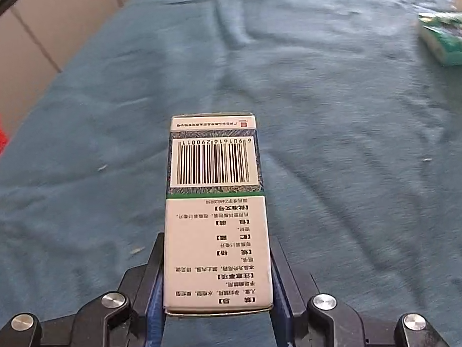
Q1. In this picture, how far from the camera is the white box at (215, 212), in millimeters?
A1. approx. 102 millimeters

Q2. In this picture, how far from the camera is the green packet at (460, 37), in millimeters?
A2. approx. 175 millimeters

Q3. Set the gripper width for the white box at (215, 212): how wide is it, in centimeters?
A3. approx. 3 centimeters

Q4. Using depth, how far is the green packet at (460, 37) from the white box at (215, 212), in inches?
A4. approx. 10 inches

